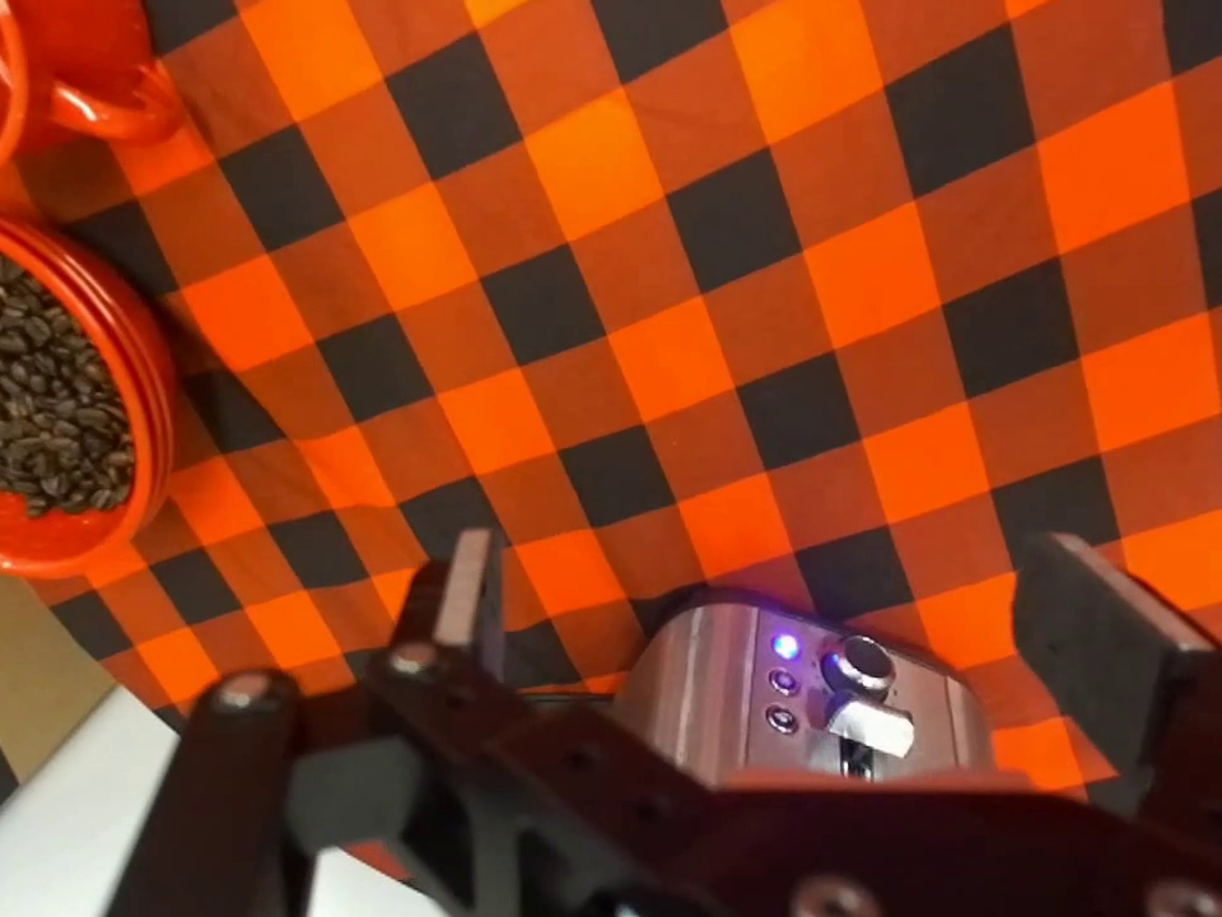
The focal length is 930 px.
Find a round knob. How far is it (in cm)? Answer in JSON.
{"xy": [858, 666], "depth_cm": 34.7}
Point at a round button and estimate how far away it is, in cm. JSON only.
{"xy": [778, 715], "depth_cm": 33.3}
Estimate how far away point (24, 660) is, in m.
0.902
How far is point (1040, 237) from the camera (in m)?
0.314
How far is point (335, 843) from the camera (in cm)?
11.4
